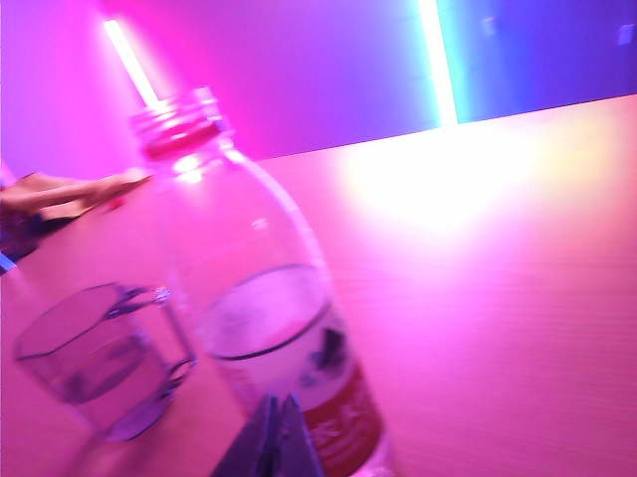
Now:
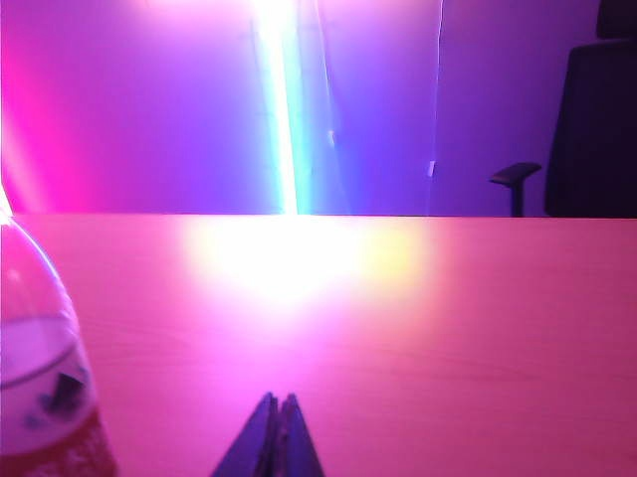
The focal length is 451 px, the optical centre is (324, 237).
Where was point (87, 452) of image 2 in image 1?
[357, 406]
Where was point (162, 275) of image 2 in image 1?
[351, 208]
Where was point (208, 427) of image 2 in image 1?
[451, 366]
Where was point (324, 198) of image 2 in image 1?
[485, 100]
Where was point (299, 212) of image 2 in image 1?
[458, 121]
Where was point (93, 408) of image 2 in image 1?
[355, 361]
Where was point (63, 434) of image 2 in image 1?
[335, 390]
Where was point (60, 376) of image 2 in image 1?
[325, 331]
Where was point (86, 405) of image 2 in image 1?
[349, 358]
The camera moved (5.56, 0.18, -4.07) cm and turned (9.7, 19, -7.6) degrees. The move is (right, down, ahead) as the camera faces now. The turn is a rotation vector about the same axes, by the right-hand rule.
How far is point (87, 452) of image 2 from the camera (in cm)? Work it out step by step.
Match in image 1: (357, 406)
Lens distortion: small
With the camera's turn undone = (357, 406) rotated by (-9.7, -19, 7.6) degrees = (169, 503)
Parallax in x = 169 - 87 = 82 px
Pixels from centre = 169 - 324 = -155 px
Depth = (focal length * move right - pixels from centre * move ahead) / parallax = (451 * 5.56 - (-155) * (-4.07)) / 82 = (2507.56 - 630.85) / 82 = 1876.71 / 82 = 22.9 cm
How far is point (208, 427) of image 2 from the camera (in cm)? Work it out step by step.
Match in image 1: (451, 366)
Lens distortion: small
With the camera's turn undone = (451, 366) rotated by (-9.7, -19, 7.6) degrees = (278, 455)
Parallax in x = 278 - 208 = 70 px
Pixels from centre = 278 - 324 = -46 px
Depth = (focal length * move right - pixels from centre * move ahead) / parallax = (451 * 5.56 - (-46) * (-4.07)) / 70 = (2507.56 - 187.22) / 70 = 2320.34 / 70 = 33.1 cm
